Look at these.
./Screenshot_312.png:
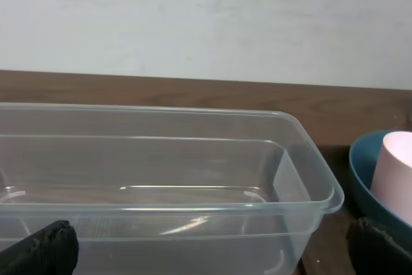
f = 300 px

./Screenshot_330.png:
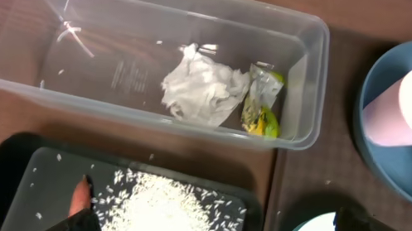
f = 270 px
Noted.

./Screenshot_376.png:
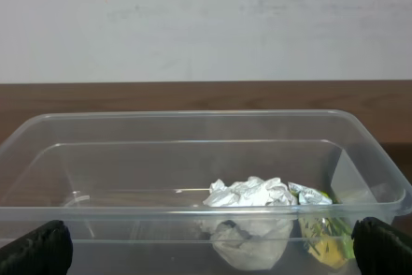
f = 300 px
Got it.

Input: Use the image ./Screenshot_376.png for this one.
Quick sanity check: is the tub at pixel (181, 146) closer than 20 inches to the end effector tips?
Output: yes
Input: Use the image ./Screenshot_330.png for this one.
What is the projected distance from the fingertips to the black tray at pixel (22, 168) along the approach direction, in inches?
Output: Roughly 6.7 inches ahead of the tips.
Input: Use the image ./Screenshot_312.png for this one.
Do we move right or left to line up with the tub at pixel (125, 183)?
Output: Should be left.
